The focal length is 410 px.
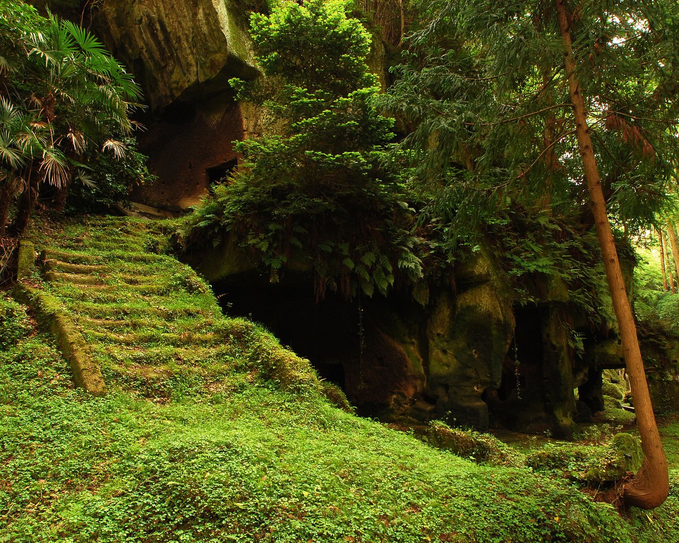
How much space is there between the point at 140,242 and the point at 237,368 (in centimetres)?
517

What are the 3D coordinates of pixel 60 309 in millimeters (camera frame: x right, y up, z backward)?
(-4429, -611, -6586)

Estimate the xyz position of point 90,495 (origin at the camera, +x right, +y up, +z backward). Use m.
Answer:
(-2.11, -1.90, -3.51)

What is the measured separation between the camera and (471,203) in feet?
20.3

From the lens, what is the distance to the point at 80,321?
6.58 meters

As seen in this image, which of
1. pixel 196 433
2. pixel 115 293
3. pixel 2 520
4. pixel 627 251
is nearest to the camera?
pixel 2 520

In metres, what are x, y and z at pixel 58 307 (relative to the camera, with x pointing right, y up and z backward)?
(-4.49, -0.58, -6.62)

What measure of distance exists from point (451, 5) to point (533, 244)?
6368 mm

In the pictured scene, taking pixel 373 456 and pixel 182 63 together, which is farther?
pixel 182 63

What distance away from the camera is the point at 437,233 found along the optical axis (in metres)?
10.6

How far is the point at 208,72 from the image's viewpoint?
516 inches

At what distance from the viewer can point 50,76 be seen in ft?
26.6

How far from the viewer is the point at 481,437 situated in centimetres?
700

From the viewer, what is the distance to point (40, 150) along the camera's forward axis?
791 centimetres

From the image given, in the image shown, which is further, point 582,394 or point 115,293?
point 582,394

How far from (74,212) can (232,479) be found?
10266 mm

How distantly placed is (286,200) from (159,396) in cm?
504

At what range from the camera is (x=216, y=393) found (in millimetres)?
6066

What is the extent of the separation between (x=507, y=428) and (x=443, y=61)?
10250 millimetres

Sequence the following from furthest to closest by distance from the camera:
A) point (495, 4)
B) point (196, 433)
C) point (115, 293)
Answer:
point (115, 293) > point (495, 4) > point (196, 433)

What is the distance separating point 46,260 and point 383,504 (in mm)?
7819

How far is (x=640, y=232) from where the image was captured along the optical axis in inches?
335

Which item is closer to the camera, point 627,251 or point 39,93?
point 39,93
